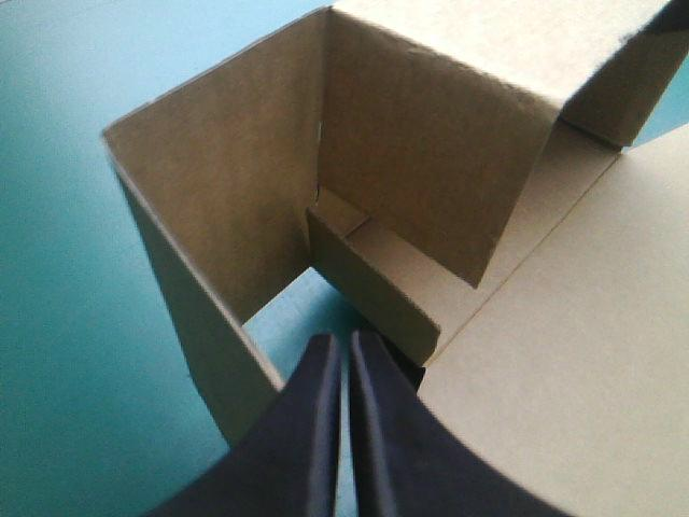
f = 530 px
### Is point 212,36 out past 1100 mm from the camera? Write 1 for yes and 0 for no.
0

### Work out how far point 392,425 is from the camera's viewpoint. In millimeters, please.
79 mm

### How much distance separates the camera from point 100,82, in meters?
0.477 m

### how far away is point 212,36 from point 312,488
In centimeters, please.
51.2 cm

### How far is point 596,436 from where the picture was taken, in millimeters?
337 mm

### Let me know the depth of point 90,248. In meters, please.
0.397 m

